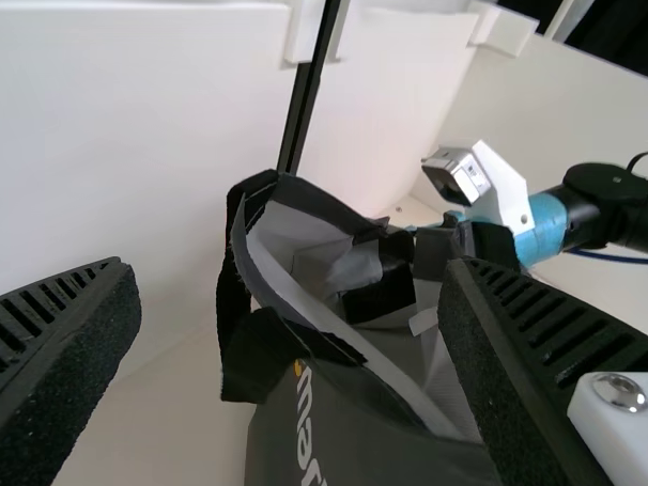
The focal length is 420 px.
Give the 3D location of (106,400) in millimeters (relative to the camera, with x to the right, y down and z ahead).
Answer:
(-241, 174, 459)

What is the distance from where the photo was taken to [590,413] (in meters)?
0.063

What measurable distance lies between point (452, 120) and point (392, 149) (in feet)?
0.689

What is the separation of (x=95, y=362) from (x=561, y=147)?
85.5cm

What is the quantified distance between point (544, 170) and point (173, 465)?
77.5 cm

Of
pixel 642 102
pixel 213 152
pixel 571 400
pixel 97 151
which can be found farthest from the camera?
pixel 642 102

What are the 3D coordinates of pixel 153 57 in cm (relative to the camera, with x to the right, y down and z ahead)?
(-12.0, -13.1, 28.6)

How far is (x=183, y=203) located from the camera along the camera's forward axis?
1.316 feet

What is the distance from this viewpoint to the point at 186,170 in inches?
14.85

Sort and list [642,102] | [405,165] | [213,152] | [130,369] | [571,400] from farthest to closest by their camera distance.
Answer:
1. [405,165]
2. [642,102]
3. [130,369]
4. [213,152]
5. [571,400]

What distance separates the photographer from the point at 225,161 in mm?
412

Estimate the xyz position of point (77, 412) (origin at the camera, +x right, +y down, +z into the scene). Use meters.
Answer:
(-0.050, 0.035, 0.085)

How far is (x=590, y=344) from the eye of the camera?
0.077 meters

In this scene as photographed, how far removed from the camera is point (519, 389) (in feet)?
0.242

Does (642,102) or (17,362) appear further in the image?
(642,102)

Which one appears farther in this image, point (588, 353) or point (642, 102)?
point (642, 102)

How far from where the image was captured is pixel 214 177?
1.357 ft

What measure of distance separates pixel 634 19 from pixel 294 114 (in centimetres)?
91.4

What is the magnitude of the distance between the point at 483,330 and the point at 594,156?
805 millimetres

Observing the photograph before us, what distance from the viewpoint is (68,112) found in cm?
26.4

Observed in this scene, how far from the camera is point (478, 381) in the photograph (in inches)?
3.56

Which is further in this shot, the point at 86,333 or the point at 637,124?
the point at 637,124

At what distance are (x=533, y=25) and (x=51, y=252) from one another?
81.0cm
